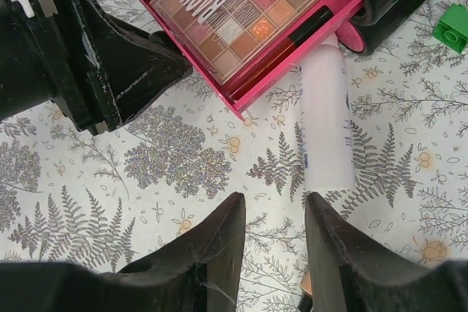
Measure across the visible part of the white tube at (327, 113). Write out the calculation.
Actual size ≈ 4.3 cm
Opposite edges: (300, 115), (349, 112)
Size in pixels = √((349 - 300)² + (115 - 112)²) = 49 px
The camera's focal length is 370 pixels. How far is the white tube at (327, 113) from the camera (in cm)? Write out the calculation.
Distance = focal length × actual size / size in pixels = 370 × 4.3 / 49 = 32.5 cm
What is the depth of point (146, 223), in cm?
37.8
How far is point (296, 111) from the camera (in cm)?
36.3
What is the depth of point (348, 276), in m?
0.067
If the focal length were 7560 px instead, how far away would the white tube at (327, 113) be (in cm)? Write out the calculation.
Distance = focal length × actual size / size in pixels = 7560 × 4.3 / 49 = 663.4 cm
